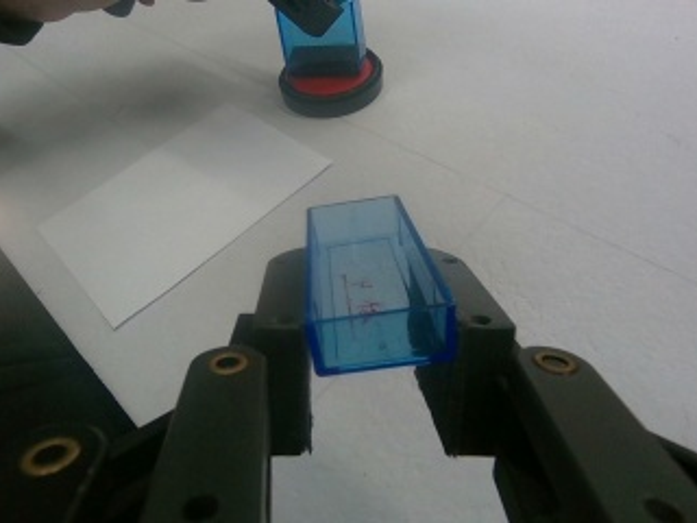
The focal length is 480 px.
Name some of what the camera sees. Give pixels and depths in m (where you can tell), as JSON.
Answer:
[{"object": "clear blue box-shaped cap", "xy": [375, 288]}, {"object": "stamp", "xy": [323, 38], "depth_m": 0.287}]

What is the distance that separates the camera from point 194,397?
0.205 ft

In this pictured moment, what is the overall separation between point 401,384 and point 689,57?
0.277m

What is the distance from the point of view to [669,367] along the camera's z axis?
18.9 centimetres

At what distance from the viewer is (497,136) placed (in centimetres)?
27.7

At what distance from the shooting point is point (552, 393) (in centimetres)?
6.5

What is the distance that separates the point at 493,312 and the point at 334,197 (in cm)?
18.8

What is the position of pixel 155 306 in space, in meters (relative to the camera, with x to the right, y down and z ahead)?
(-0.095, 0.022, 0.229)

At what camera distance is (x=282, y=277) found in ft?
0.308

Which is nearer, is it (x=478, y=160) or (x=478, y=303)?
(x=478, y=303)

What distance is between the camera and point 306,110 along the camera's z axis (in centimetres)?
30.4

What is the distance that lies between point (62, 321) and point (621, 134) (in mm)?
312

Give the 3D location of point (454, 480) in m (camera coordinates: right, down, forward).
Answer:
(0.037, 0.078, 0.171)

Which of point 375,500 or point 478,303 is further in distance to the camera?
point 375,500

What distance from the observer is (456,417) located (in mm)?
79

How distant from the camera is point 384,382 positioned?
7.70 inches

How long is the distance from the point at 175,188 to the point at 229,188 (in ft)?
0.114

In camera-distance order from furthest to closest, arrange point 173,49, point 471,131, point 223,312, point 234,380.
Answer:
point 173,49 > point 471,131 > point 223,312 > point 234,380
